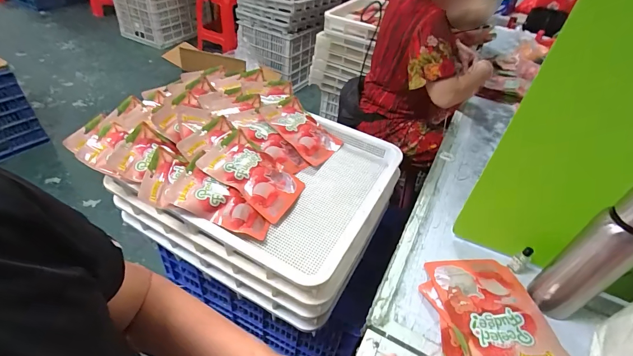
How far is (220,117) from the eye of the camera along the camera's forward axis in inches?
33.46

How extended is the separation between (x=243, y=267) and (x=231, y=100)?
462 millimetres

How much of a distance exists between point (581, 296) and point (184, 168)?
0.780m

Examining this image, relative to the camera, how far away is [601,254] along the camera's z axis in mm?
492

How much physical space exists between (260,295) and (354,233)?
25.2 cm

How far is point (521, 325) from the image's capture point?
542 mm

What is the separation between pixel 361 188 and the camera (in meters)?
0.836

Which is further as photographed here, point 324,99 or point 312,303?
point 324,99

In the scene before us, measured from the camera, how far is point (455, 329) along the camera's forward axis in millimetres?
531

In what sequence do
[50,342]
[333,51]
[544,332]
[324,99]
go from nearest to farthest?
[50,342]
[544,332]
[333,51]
[324,99]

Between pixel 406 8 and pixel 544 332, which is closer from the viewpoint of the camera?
pixel 544 332

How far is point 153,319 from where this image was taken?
38.2 centimetres

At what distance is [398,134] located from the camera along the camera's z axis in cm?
110.0

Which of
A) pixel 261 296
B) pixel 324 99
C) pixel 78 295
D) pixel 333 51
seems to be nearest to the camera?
pixel 78 295

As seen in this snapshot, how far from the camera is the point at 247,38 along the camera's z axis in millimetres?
2213

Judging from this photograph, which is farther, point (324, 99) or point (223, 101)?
point (324, 99)

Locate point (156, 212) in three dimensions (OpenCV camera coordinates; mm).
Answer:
(-361, 79, 740)

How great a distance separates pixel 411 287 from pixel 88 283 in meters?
0.521

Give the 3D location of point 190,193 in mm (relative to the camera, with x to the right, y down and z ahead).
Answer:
(-258, 33, 674)

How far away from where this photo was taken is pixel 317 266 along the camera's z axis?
0.624 meters

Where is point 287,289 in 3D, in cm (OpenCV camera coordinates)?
(-5.8, 21.9, 64.5)

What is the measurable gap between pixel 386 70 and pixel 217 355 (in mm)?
880

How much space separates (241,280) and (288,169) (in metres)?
0.289
